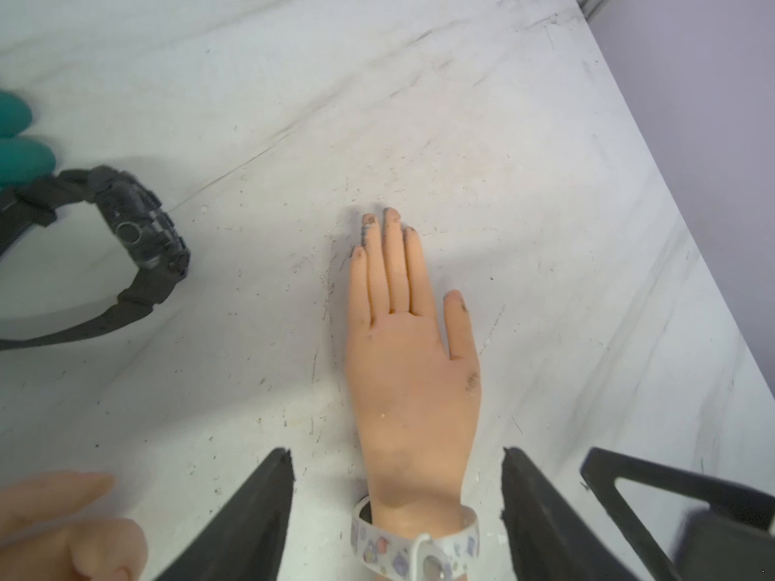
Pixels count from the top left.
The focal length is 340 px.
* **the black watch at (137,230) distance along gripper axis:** 8.5 centimetres.
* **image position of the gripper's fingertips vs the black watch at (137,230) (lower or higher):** Lower.
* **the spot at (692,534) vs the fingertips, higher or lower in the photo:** Lower.
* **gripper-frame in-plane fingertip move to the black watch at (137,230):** Left: 12.2 centimetres and up: 3.6 centimetres.
